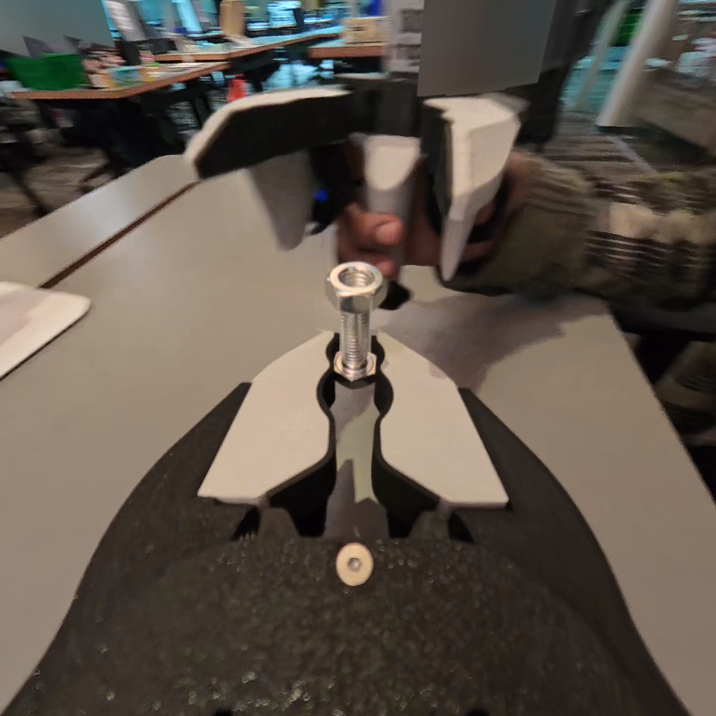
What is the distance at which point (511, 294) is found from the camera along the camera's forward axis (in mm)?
301

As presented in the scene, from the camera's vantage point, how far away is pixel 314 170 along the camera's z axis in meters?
0.14

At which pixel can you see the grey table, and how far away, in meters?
(193, 310), 0.305 meters

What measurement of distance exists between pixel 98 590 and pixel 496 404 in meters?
0.22

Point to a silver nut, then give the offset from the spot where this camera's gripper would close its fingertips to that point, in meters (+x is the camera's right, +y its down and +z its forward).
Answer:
[354,288], offset (0.000, -0.010, -0.057)

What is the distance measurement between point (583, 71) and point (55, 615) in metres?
6.40

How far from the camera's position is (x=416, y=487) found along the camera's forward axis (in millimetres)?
66

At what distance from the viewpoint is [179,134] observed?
2724 millimetres

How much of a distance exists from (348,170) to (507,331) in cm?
19.1

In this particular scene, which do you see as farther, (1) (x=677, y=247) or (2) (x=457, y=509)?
(1) (x=677, y=247)

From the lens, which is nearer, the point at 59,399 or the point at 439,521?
the point at 439,521

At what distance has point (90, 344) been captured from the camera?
0.28 m

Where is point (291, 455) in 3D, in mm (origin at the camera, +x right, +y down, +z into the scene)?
(-16, 23, 72)

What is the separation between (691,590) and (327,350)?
0.693 ft

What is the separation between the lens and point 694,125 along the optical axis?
2274 millimetres

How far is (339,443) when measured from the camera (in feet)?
0.67

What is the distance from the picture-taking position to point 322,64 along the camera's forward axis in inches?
160.61

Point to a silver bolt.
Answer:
(353,341)

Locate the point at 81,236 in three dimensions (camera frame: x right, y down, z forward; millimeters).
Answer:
(-387, -170, 421)

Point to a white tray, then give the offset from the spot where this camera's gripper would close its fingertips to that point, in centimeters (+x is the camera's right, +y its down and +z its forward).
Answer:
(35, 321), offset (-31.8, -2.6, 15.3)

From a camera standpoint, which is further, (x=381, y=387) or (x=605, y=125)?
(x=605, y=125)
